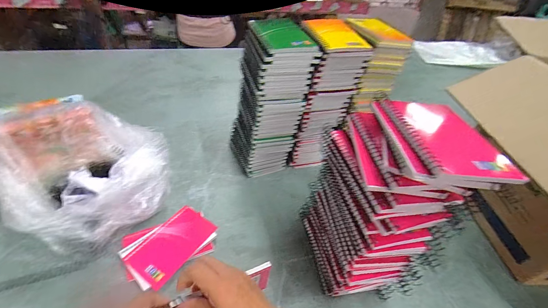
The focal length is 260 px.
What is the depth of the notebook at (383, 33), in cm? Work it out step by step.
Edge pixels: (349, 18), (405, 48)
Actual span ≈ 12.1 cm
Span in the image = √((405 - 349)² + (48 - 18)²) = 64 px
Distance = focal length × actual span / span in the image = 260 × 12.1 / 64 = 49.2 cm
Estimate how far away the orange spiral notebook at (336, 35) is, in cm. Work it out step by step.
Edge pixels: (301, 22), (372, 48)
Actual span ≈ 13.3 cm
Span in the image = √((372 - 301)² + (48 - 22)²) = 76 px
Distance = focal length × actual span / span in the image = 260 × 13.3 / 76 = 45.5 cm
